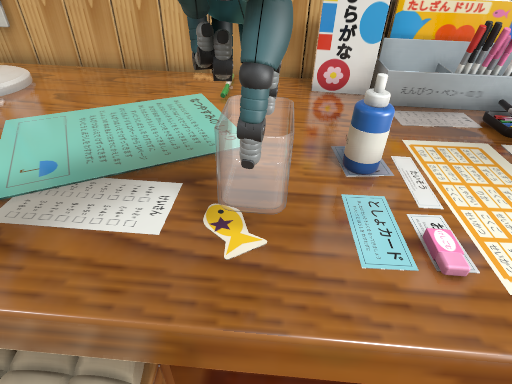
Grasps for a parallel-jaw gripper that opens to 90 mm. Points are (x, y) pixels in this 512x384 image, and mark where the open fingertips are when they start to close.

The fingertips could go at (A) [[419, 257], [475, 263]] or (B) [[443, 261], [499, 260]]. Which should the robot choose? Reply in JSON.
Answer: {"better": "A", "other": "finger_hits_object"}

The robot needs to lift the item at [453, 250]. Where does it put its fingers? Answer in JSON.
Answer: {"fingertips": [[418, 252], [470, 256]]}

